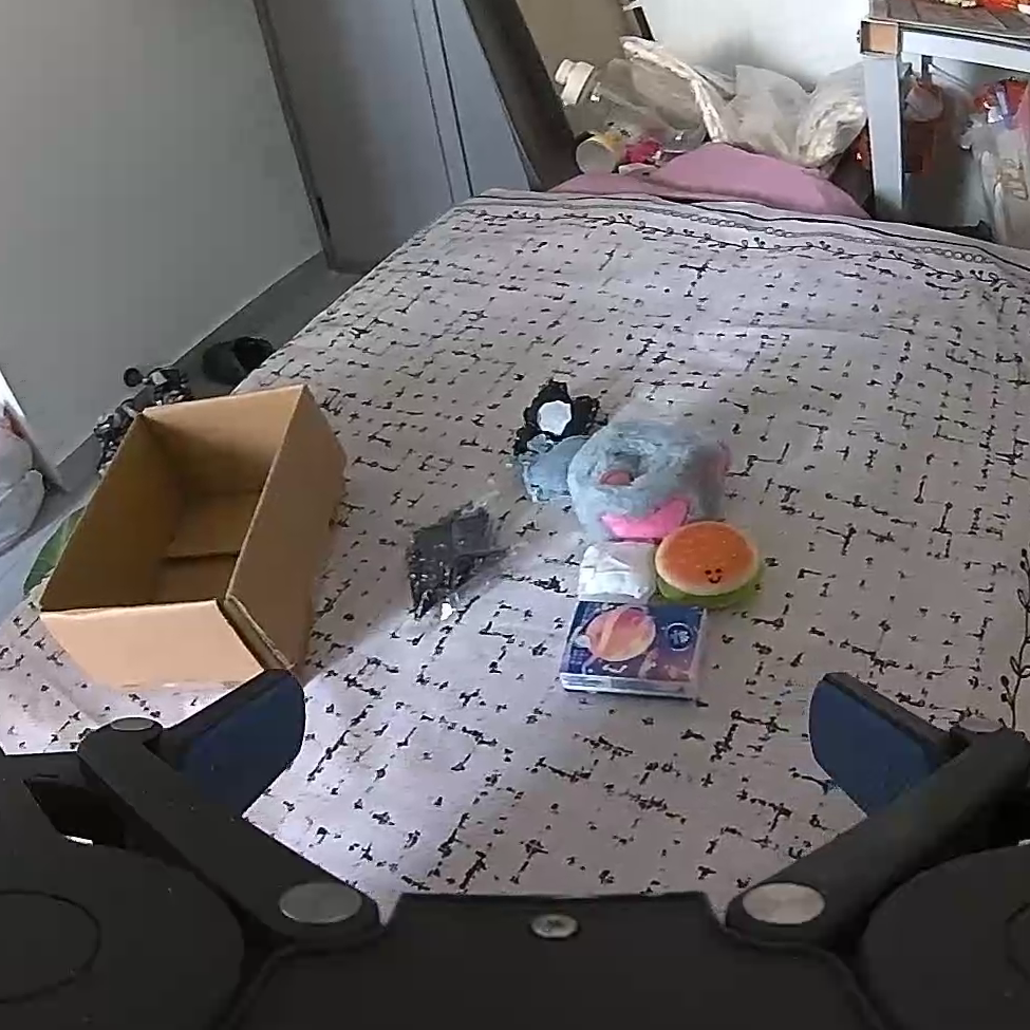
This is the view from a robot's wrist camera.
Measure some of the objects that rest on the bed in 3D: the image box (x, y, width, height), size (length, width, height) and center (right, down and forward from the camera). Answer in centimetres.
- blue patterned box: [559, 601, 147, 98]; [7.2, 5.1, 2.8]; [6.6, 7.7, 42.2] cm
- orange watermelon toy: [655, 521, 106, 87]; [5.7, 4.5, 3.2]; [11.3, 3.5, 44.8] cm
- blue fluffy plush toy: [567, 420, 162, 122]; [9.1, 5.9, 6.1]; [8.5, -0.7, 47.9] cm

